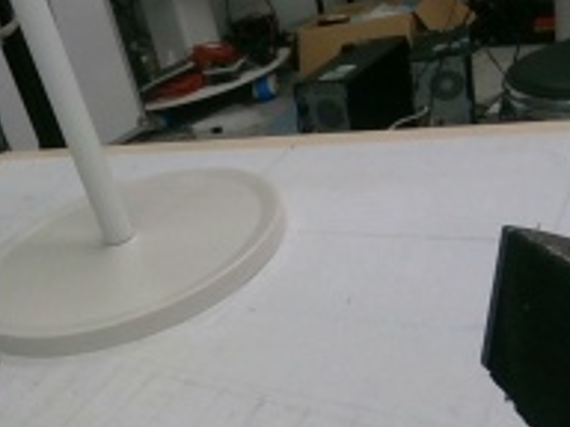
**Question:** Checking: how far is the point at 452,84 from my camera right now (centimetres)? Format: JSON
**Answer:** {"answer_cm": 183.3}

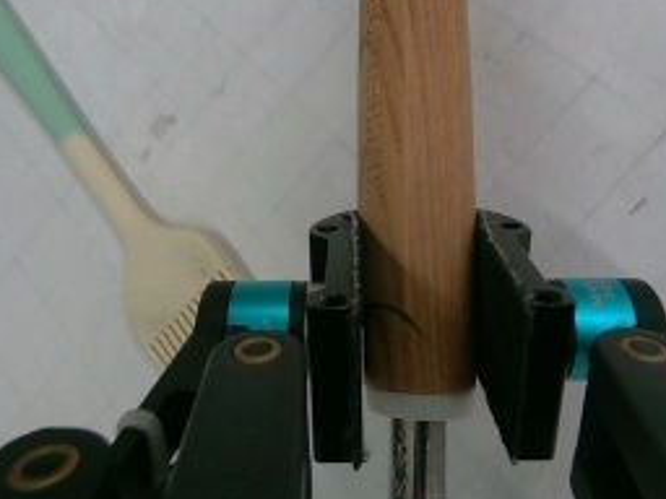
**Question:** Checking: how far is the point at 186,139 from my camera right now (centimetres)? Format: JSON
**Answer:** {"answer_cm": 16.2}

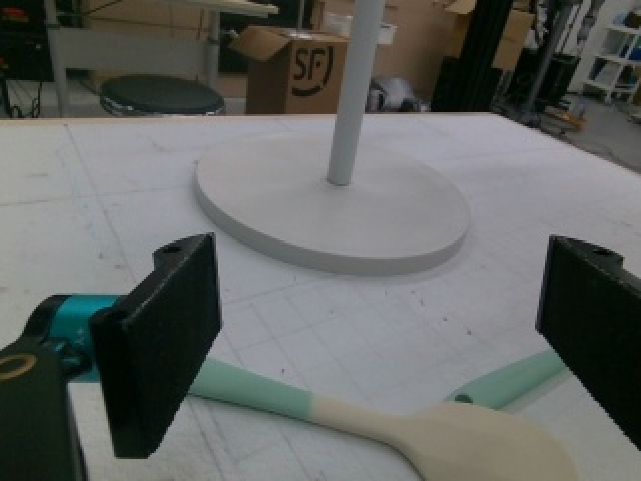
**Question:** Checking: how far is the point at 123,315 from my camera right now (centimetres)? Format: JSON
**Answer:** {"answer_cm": 6.8}

